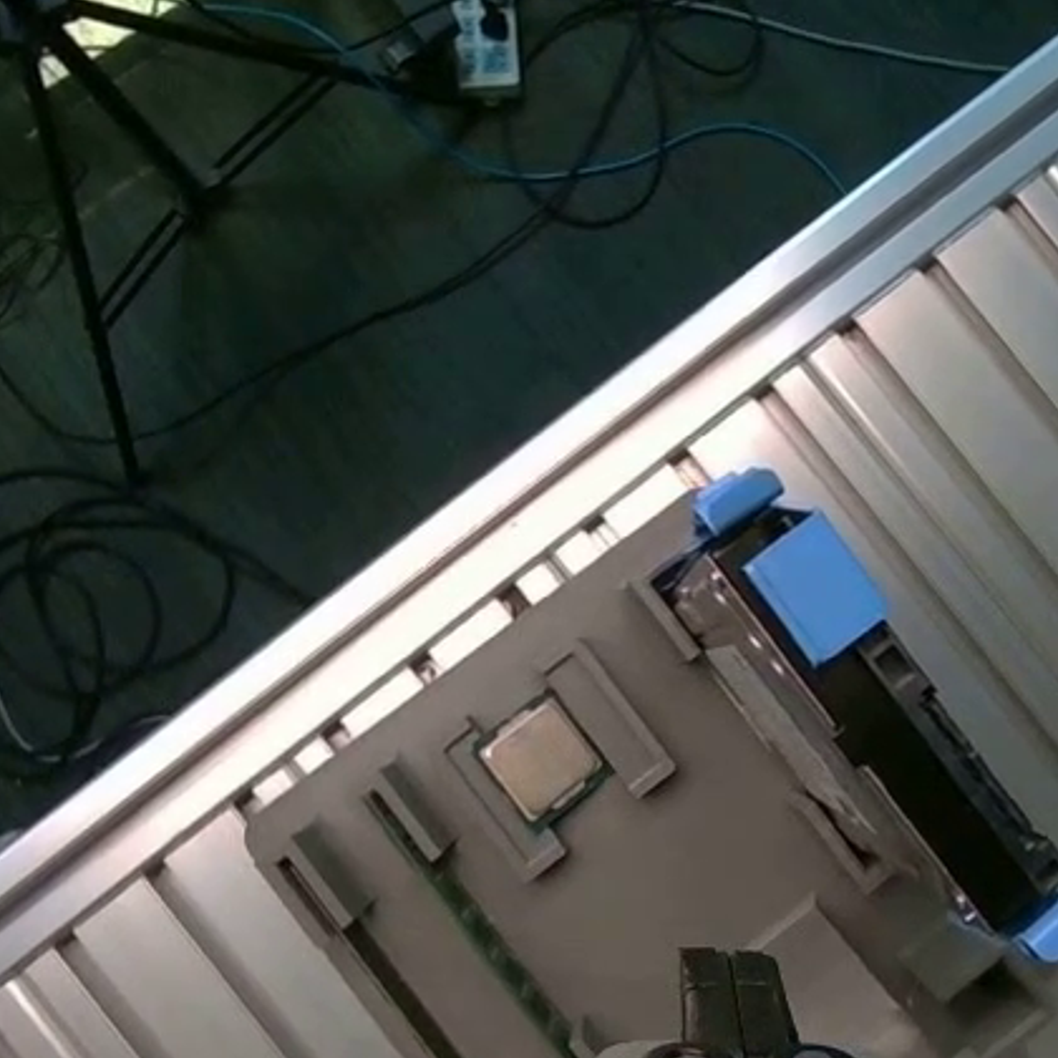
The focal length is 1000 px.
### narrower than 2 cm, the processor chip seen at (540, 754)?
no

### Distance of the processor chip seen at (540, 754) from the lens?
~0.343 m

